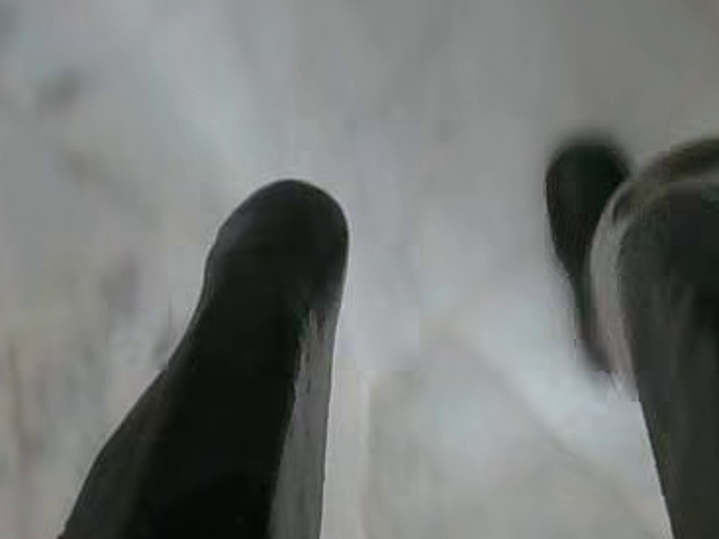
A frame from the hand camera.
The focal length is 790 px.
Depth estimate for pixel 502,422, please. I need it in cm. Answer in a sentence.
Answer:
The camera is separated from pixel 502,422 by 61.4 centimetres.
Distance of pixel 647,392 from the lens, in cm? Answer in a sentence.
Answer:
The range from the camera to pixel 647,392 is 9.1 centimetres.
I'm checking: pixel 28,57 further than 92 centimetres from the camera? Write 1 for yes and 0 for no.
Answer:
0
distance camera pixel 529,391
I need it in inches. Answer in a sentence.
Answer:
The range from the camera to pixel 529,391 is 23.8 inches.
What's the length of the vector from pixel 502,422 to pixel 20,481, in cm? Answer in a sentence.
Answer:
Taking depth into account, pixel 502,422 and pixel 20,481 are 39.8 centimetres apart.
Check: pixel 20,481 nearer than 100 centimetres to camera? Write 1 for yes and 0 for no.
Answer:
1
